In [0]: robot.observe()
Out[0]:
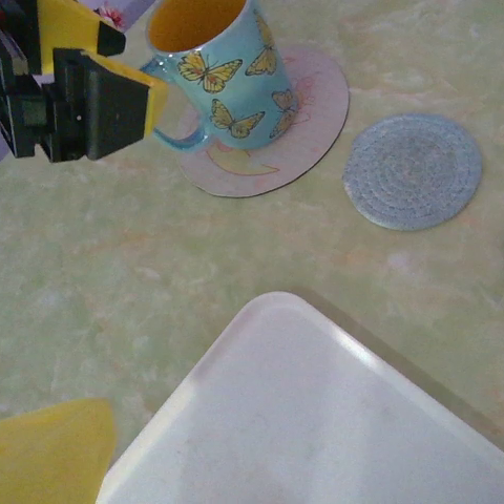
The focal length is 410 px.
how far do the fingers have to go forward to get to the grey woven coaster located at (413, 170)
24.9 cm.

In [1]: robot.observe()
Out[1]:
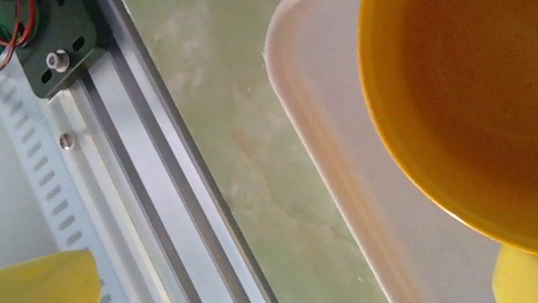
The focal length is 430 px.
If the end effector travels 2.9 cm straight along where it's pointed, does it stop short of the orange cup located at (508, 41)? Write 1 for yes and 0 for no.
1

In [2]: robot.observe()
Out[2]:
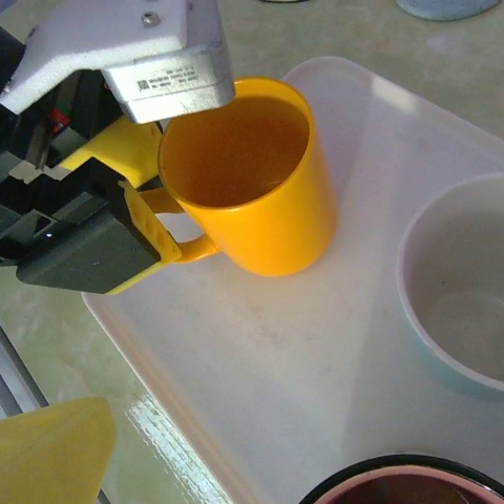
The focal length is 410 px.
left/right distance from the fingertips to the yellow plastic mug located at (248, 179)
4.3 cm to the left.

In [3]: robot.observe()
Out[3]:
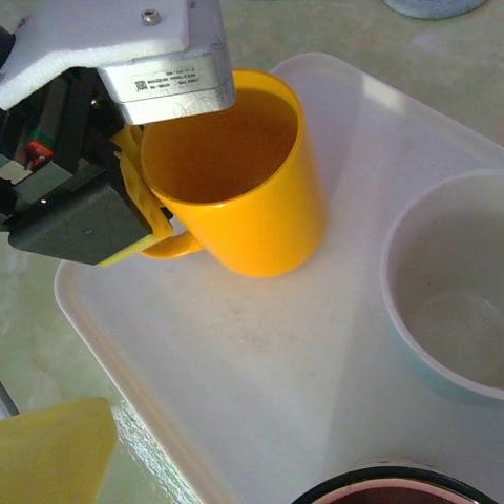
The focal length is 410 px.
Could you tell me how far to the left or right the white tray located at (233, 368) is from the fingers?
4.6 cm to the left.

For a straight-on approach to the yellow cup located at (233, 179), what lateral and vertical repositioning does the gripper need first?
5.2 cm to the left, then 0.3 cm up.

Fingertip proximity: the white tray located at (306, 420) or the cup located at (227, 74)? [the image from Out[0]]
The white tray.

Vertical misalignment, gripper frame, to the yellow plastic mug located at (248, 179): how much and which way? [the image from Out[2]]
0.1 cm up.

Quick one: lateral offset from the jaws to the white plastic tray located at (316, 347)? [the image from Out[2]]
0.3 cm to the right.

